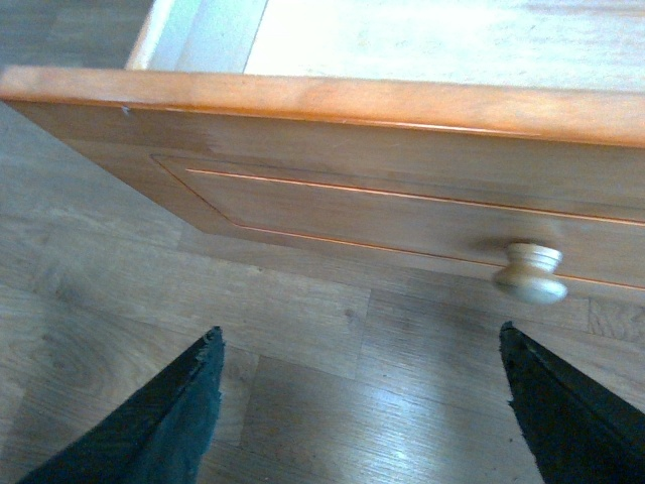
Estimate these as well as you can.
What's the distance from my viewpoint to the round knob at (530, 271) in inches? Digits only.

5.6

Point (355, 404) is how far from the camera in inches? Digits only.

18.5

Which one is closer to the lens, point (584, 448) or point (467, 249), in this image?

point (584, 448)

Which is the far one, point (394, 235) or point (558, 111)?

point (394, 235)

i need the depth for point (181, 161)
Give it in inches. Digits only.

6.2

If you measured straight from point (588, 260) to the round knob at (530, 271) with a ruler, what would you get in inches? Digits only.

1.3

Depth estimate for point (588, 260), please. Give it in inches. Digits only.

6.1

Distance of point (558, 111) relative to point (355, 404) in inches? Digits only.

17.2

